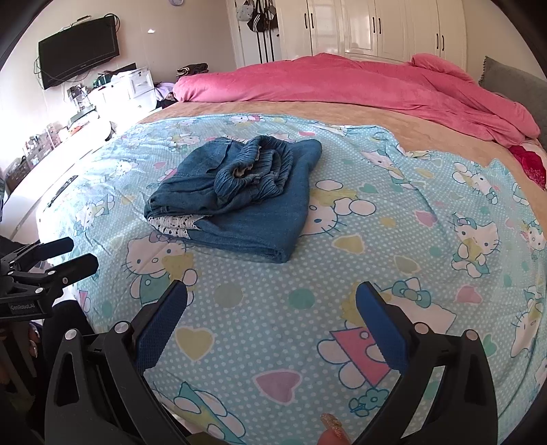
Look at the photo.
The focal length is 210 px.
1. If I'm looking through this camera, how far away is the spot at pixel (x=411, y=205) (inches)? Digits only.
9.2
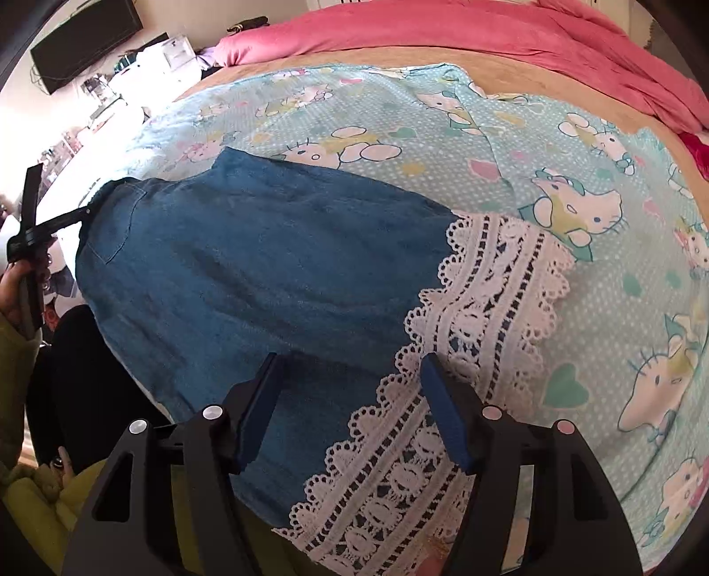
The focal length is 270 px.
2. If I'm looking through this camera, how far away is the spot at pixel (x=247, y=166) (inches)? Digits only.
8.4
